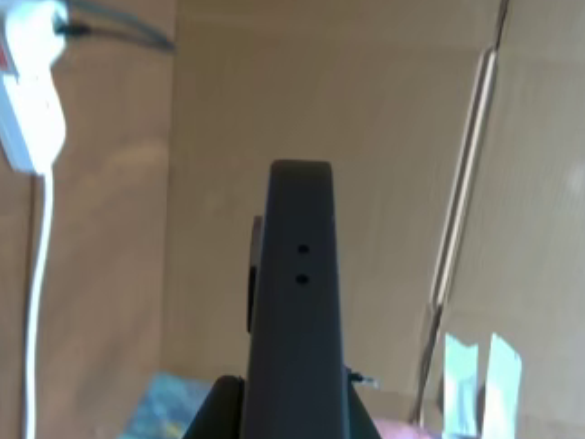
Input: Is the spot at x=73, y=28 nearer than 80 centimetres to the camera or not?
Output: yes
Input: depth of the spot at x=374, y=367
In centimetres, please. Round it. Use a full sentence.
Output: The estimated depth of the spot at x=374, y=367 from the camera is 99 centimetres.
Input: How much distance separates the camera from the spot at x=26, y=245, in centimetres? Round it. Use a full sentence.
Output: Along the camera's viewing axis, the spot at x=26, y=245 is 51 centimetres out.
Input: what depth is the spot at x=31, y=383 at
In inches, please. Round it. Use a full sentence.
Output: The camera sees the spot at x=31, y=383 at a depth of 22 inches.
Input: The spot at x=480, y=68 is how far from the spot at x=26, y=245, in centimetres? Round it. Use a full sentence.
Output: Between the spot at x=26, y=245 and the spot at x=480, y=68, the distance is 63 centimetres.
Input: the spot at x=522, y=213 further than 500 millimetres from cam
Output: yes
